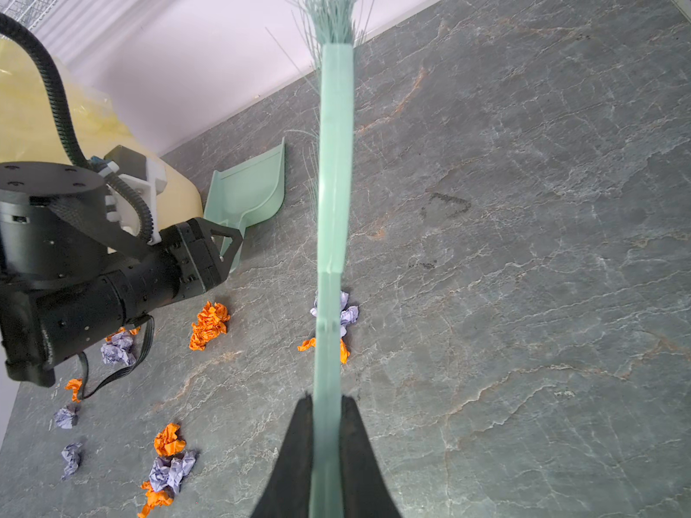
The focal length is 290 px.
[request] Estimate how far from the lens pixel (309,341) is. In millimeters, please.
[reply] around 328 millimeters
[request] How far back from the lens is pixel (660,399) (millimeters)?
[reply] around 220 millimeters
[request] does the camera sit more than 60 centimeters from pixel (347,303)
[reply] no
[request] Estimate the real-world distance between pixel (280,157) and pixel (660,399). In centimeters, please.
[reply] around 44.6 centimeters
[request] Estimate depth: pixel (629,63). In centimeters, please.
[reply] around 28.9 centimeters
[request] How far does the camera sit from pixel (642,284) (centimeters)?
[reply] around 24.0 centimeters
